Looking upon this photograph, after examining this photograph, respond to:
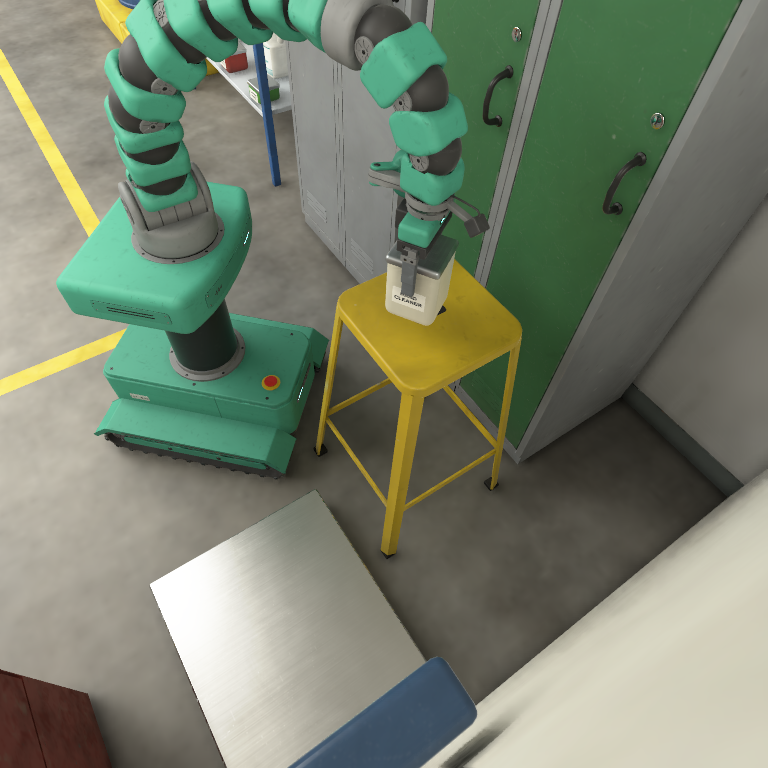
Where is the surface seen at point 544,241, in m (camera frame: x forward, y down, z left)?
(1.084, -0.279, -0.315)

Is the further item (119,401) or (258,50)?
(258,50)

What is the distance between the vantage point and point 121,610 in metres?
1.329

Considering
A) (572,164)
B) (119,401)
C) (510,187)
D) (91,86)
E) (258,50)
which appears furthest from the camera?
(91,86)

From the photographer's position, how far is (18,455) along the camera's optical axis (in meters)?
1.548

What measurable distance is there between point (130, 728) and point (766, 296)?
1678 millimetres

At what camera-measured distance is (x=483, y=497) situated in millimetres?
1532

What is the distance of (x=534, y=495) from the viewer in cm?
154.2

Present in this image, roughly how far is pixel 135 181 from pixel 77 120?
1.984 meters

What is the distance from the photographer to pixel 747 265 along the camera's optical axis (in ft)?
4.025

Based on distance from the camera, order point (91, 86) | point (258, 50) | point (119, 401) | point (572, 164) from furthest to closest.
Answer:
point (91, 86) > point (258, 50) > point (119, 401) > point (572, 164)

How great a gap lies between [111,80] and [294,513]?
98.6 centimetres

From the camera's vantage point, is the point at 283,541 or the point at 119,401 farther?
the point at 119,401

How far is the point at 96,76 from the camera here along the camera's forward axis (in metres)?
2.716

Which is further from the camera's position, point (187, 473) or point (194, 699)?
point (187, 473)

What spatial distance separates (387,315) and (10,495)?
1.181m

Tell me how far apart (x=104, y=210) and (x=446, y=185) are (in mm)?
1880

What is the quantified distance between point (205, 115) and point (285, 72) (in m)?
0.577

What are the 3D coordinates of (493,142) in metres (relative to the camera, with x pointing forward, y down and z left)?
(1.081, -0.472, -0.214)

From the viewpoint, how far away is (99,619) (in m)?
1.315

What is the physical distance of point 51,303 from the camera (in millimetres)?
1871

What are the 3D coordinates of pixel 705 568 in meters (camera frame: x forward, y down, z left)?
(0.514, 0.171, -0.299)

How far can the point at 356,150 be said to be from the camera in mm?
1551
